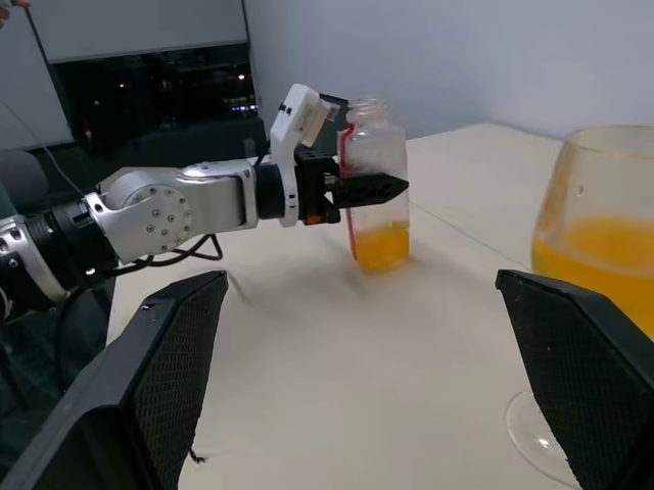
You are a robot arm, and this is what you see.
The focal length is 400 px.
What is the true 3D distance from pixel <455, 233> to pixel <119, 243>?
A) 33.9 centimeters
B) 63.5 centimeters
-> A
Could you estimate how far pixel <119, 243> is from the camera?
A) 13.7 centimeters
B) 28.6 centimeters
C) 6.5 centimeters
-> B
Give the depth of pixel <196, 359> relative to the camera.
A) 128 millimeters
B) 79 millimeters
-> B
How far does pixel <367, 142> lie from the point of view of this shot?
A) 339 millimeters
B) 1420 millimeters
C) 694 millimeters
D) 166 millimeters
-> A
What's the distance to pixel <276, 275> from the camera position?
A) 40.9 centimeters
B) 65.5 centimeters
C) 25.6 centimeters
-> A
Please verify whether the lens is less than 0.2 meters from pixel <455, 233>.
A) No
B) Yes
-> A
